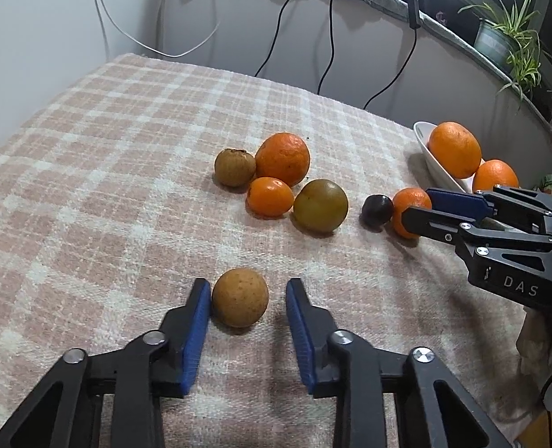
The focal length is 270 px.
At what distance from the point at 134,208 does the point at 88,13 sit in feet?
0.889

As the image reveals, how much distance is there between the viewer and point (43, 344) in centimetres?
7.8

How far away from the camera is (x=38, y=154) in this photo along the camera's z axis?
0.142 metres

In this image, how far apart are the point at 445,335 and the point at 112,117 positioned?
1.002 feet

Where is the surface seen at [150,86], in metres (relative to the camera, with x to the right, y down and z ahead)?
(-0.129, -0.145, 0.239)

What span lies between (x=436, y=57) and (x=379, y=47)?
0.133 meters

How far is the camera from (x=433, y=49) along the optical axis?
405 mm

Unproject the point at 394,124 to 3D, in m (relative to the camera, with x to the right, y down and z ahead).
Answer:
(0.173, -0.141, 0.351)

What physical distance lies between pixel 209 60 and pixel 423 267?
504 mm

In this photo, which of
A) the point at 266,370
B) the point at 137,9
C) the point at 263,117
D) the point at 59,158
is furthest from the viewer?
the point at 137,9

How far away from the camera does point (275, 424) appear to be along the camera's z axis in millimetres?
92

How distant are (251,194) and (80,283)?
0.354 feet

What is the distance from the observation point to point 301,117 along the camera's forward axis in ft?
0.874

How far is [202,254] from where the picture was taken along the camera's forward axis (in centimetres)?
13.7

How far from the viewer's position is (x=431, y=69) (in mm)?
439

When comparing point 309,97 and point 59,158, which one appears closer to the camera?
point 59,158

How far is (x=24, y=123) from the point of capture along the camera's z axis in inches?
6.16

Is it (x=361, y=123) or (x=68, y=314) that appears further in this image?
(x=361, y=123)

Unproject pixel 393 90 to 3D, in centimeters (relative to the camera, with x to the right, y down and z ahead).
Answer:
(25.4, -27.7, 49.0)

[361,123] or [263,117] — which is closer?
[263,117]

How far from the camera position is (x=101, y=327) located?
9.5 cm

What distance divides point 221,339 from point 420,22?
0.548 meters

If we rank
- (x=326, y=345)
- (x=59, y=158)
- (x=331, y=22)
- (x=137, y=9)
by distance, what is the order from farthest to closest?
(x=331, y=22) > (x=137, y=9) > (x=59, y=158) > (x=326, y=345)
